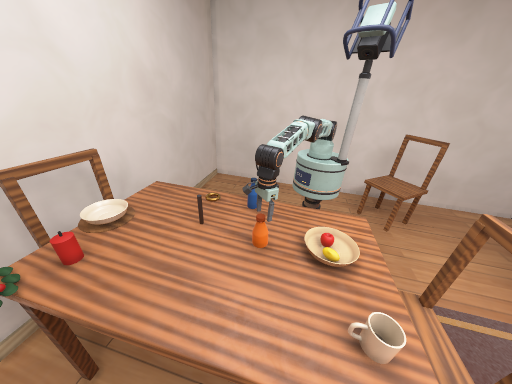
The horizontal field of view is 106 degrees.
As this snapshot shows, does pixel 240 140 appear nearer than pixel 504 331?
No

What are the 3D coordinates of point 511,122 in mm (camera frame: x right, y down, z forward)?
(2835, -771, 2141)

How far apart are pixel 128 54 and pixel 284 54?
5.703 ft

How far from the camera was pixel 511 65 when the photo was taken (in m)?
1.950

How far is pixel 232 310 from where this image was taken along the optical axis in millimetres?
566

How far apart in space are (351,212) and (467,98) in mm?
1750

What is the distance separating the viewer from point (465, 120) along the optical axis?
7.315ft

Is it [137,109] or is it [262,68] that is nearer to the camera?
[137,109]

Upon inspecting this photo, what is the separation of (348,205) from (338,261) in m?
2.111

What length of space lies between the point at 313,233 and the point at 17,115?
150.9cm

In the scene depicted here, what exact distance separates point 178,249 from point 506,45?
3430mm

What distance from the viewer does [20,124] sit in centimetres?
94.4

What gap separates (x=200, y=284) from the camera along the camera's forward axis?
634mm

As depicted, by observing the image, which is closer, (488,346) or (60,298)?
(60,298)

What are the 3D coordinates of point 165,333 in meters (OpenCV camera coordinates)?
(-0.237, 0.370, 0.505)

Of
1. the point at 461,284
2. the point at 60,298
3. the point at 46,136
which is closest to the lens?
the point at 60,298

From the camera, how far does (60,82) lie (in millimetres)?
1067

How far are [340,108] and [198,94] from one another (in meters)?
1.810

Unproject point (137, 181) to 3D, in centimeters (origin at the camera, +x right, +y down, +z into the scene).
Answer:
(-104.4, -9.3, 170.0)

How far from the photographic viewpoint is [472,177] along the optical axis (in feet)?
8.081

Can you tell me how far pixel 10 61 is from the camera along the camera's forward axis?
880mm

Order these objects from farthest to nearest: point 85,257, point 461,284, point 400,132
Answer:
point 400,132 → point 461,284 → point 85,257

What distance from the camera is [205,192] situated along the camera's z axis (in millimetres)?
1182
